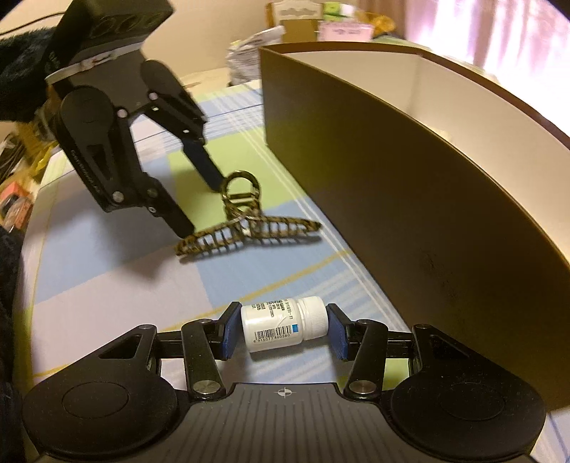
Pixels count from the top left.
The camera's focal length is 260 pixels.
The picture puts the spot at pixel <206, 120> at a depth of 21 cm.
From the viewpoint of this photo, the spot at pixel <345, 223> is 18 cm away.
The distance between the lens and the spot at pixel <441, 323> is 12 cm.
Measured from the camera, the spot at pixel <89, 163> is 12 cm away.
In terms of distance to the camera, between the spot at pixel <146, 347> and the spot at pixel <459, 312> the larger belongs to the spot at pixel <459, 312>.
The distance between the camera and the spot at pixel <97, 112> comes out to 12 cm.
